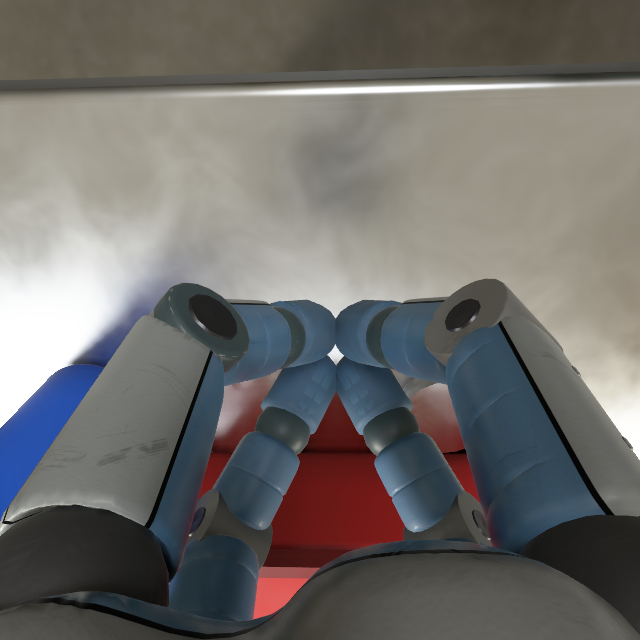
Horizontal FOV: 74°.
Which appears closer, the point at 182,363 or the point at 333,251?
the point at 182,363

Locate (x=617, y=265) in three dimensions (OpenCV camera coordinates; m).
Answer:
(0.190, -0.035, 0.272)

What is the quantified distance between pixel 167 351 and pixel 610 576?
6.8cm

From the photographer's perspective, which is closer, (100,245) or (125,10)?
(100,245)

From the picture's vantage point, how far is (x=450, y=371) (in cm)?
8.4

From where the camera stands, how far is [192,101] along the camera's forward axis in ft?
0.768

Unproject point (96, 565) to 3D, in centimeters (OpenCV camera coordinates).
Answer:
(-2.4, 2.6, 4.6)

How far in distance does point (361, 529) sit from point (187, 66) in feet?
3.393

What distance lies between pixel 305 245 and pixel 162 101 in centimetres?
11.2

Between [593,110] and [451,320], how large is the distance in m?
0.215

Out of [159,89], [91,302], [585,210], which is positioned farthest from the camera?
[91,302]

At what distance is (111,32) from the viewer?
93.7 cm

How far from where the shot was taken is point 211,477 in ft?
1.100

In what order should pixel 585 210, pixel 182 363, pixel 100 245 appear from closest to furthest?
pixel 182 363, pixel 585 210, pixel 100 245

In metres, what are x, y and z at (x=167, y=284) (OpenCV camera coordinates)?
(-0.103, -0.024, 0.289)

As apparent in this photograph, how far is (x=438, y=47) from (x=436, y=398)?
3.009ft

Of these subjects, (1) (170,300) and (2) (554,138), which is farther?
(2) (554,138)

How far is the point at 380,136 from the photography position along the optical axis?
0.240 meters

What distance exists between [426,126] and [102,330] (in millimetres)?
255

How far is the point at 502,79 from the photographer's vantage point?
0.227 m

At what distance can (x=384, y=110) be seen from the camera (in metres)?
0.233

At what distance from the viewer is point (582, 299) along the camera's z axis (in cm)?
28.4

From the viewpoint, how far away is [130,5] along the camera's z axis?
2.992 ft
